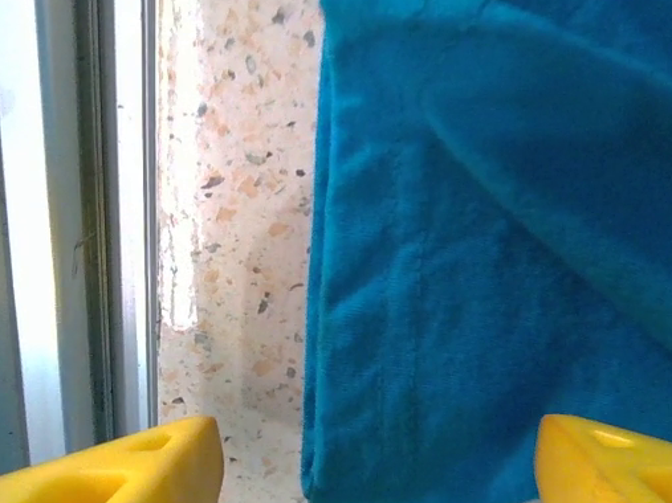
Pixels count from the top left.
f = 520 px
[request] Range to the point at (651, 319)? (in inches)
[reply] Its depth is about 4.0in.
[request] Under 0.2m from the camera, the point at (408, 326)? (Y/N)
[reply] Y
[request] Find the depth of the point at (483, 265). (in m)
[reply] I'd estimate 0.099m.
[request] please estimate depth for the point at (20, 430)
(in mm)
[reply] The point at (20, 430) sits about 122mm away.
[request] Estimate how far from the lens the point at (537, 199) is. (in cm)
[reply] 9.5cm from the camera.
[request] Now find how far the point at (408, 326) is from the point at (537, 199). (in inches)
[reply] Looks like 1.4in.
